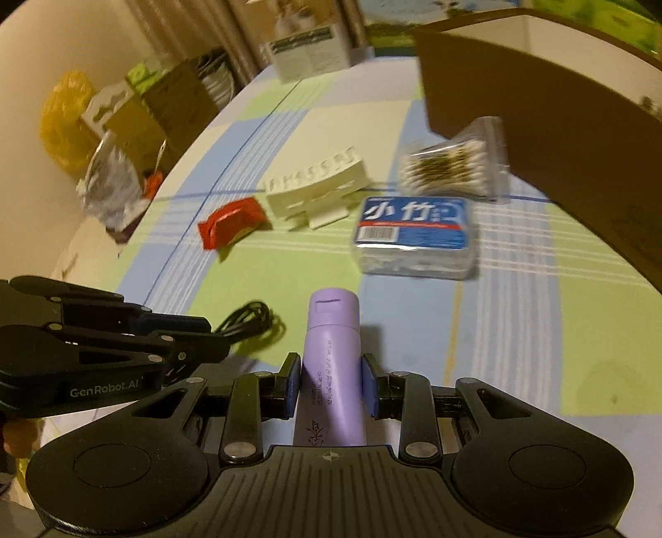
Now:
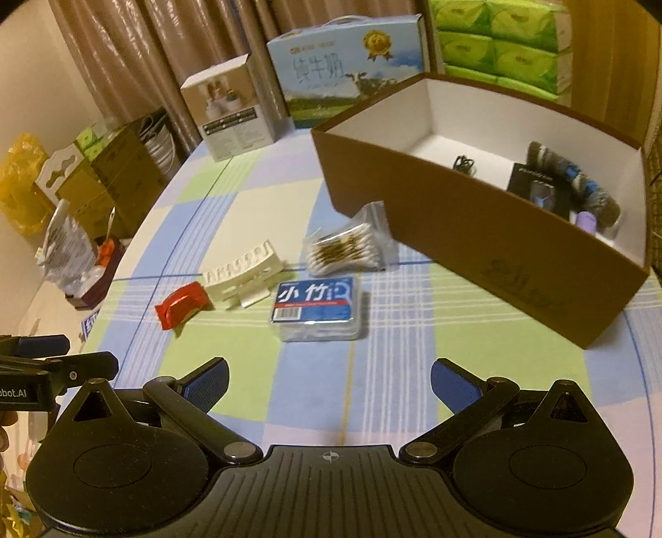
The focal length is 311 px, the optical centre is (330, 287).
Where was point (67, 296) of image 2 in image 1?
[108, 229]
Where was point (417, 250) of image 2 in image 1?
[532, 185]
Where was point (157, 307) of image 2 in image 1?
[201, 225]
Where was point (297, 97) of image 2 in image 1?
[379, 22]
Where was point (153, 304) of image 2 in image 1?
[196, 223]
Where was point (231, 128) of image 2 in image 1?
[302, 47]
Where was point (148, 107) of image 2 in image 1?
[206, 46]
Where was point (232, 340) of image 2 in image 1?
[294, 267]
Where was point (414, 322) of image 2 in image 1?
[535, 268]
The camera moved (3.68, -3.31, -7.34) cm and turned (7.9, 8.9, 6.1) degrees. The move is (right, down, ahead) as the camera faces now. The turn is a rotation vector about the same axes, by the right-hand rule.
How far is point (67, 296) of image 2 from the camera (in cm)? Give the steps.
Same point in image 1: (108, 229)
Lens distortion: too large to triangulate
Depth by eye ≈ 85.2 cm
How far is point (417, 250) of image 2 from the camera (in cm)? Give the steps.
Same point in image 1: (532, 185)
Lens distortion: too large to triangulate
Depth by eye ≈ 32.7 cm
